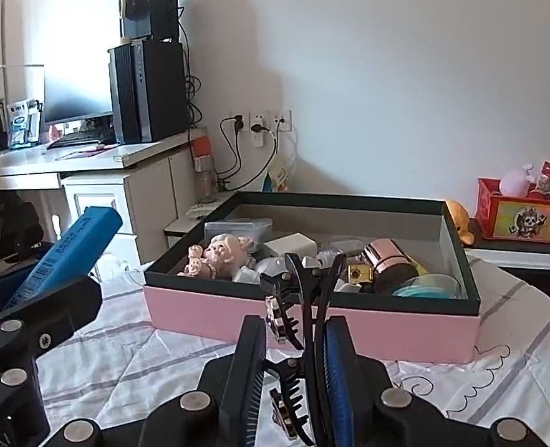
[request] Can you tell how far point (285, 166) is from the camera (cm)?
[reply] roughly 150.8 cm
[request] Work out how far point (273, 68) is from the camera's viewpoint. (in cm)
[reply] roughly 139.1 cm
[request] What's the distance from my viewpoint to point (359, 439) (cm)?
[reply] roughly 6.5 cm
[request] From this vantage point, how far off is point (184, 406) (cm)?
[reply] roughly 7.3 cm
[request] Depth reading at point (546, 154) (cm)?
[reply] roughly 117.4 cm
[request] What's nearer the camera in this picture, point (342, 408) or point (330, 358)?
[reply] point (342, 408)
[request] How long would a straight line from point (359, 439) to point (285, 166) be (cm)?
[reply] roughly 146.7 cm
